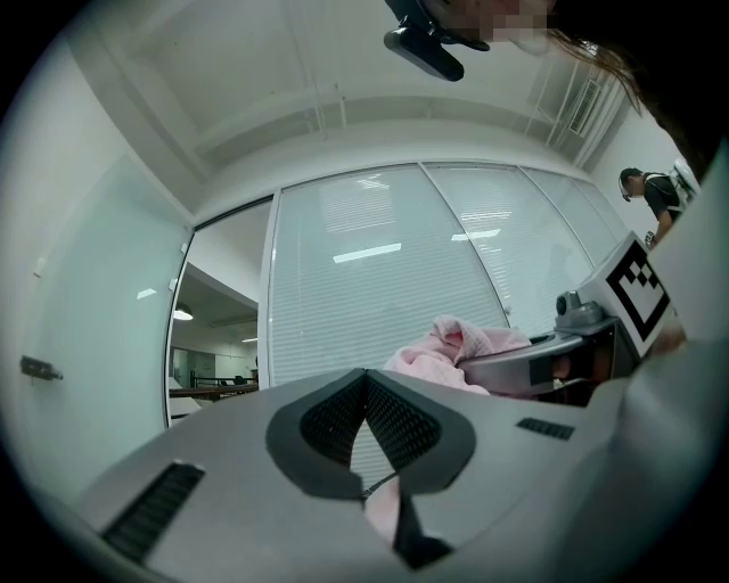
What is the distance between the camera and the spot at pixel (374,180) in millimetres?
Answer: 1097
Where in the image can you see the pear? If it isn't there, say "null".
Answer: null
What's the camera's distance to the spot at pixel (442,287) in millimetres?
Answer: 750
